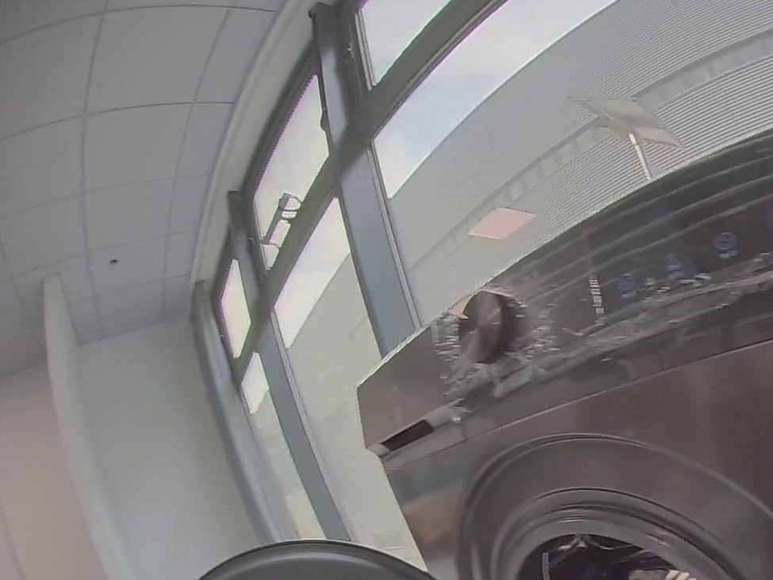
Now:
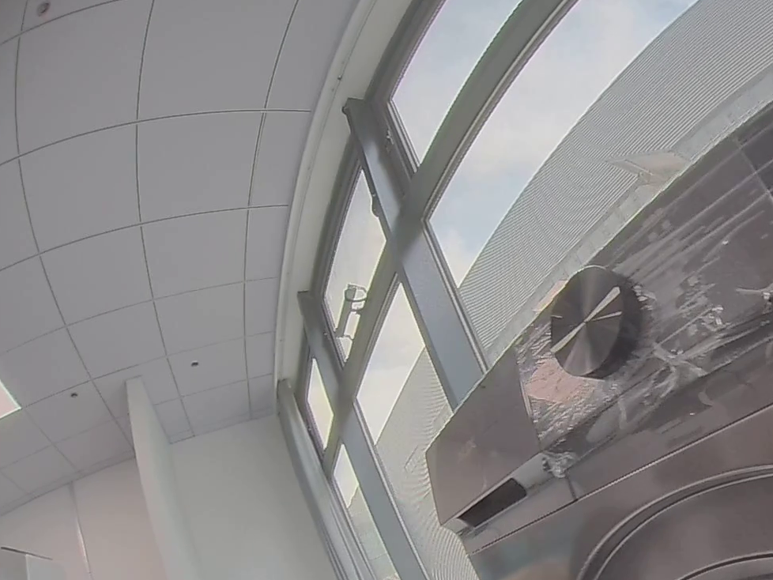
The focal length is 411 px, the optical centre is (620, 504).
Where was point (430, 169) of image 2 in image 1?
[387, 88]
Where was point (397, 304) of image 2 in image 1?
[328, 216]
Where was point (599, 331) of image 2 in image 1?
[487, 334]
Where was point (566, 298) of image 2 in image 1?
[469, 308]
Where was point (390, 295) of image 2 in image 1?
[323, 208]
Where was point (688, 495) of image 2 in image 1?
[534, 444]
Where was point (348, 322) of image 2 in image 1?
[277, 230]
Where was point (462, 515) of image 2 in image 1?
[384, 442]
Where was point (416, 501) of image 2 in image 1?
[326, 415]
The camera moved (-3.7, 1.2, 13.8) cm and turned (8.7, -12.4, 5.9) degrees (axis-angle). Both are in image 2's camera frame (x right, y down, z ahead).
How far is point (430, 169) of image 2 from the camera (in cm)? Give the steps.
In image 1: (387, 88)
Lens distortion: too large to triangulate
Depth ≈ 124.4 cm
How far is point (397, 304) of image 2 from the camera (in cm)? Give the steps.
In image 1: (328, 216)
Lens distortion: too large to triangulate
Depth ≈ 167.1 cm
